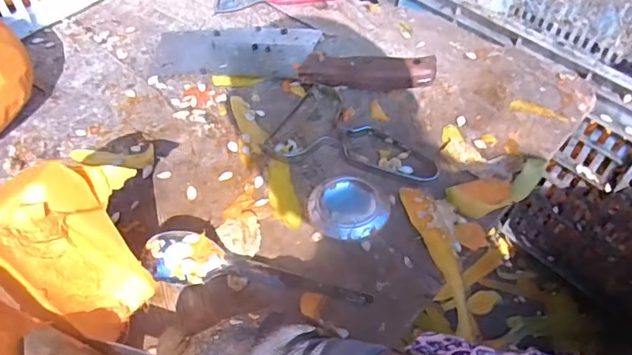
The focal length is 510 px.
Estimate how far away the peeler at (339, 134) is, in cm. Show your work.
Opposite edges: (261, 145), (439, 173)
Real size across the line of sight ≈ 16.0 cm
Size in pixels = sqrt((439 - 261)^2 + (173 - 145)^2) = 180 px
Depth = focal length * real size / size in pixels = 510 * 16.0 / 180 = 45.3 cm
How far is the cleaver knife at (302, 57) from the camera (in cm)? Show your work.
Opposite edges: (158, 45), (436, 68)
Real size across the line of sight ≈ 28.1 cm
Size in pixels = sqrt((436 - 158)^2 + (68 - 45)^2) = 279 px
Depth = focal length * real size / size in pixels = 510 * 28.1 / 279 = 51.4 cm
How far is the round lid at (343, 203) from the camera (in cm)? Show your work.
Opposite edges: (306, 207), (390, 207)
Real size across the line of sight ≈ 6.6 cm
Size in pixels = 390 - 306 = 84 px
Depth = focal length * real size / size in pixels = 510 * 6.6 / 84 = 40.1 cm
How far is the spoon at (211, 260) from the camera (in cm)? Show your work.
Opposite edges: (148, 270), (371, 295)
Real size across the line of sight ≈ 16.0 cm
Size in pixels = sqrt((371 - 148)^2 + (295 - 270)^2) = 224 px
Depth = focal length * real size / size in pixels = 510 * 16.0 / 224 = 36.4 cm
